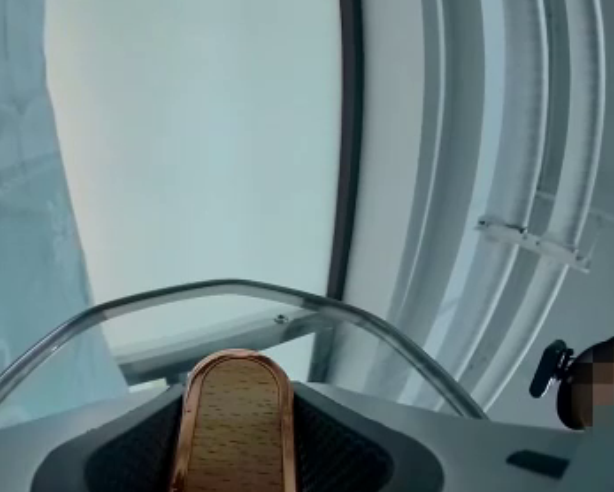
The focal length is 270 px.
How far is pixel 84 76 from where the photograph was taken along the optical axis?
0.539 meters

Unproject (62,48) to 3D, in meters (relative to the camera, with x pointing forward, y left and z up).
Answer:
(0.470, 0.673, 0.607)

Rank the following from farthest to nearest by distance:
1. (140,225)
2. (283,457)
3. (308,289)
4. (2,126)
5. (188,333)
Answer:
1. (308,289)
2. (188,333)
3. (140,225)
4. (2,126)
5. (283,457)

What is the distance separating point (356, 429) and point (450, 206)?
124.9 centimetres

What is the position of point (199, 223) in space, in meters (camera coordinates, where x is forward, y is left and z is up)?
(0.917, 0.389, 0.083)

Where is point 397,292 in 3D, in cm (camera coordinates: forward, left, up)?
(119.3, -40.1, -20.4)

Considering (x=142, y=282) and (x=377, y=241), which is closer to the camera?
(x=142, y=282)

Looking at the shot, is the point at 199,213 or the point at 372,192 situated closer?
the point at 199,213

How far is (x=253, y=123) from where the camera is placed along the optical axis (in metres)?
0.921

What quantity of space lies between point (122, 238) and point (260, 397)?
0.906m

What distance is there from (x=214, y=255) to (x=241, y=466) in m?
0.986

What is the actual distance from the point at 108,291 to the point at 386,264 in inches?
44.16

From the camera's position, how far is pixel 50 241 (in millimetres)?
280

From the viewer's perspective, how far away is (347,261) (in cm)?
137.0

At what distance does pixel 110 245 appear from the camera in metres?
0.743

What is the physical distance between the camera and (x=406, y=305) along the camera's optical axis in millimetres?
1290

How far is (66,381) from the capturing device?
0.731 feet

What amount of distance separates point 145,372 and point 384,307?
1056 millimetres

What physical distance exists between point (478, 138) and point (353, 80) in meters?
0.550

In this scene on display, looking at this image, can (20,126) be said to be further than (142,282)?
No

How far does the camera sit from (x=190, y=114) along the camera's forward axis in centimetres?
77.5

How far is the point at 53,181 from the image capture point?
12.62 inches

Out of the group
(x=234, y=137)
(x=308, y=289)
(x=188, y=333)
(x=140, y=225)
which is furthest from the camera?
(x=308, y=289)
